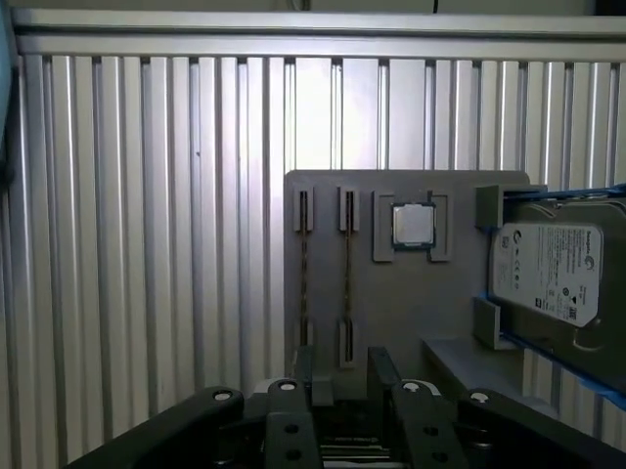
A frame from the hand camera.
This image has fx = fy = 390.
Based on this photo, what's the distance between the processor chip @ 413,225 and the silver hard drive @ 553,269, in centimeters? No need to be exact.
Looks like 10 cm.
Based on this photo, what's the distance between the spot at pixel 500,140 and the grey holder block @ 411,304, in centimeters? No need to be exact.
Looks like 16 cm.
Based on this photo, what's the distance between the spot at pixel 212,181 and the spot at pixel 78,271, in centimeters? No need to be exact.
Looks like 14 cm.
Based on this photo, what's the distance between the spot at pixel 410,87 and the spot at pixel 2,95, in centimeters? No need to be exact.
Looks like 32 cm.
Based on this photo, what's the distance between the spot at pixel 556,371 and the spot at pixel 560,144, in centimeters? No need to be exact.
Looks like 20 cm.
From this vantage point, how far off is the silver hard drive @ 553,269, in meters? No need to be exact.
0.24 m, roughly.
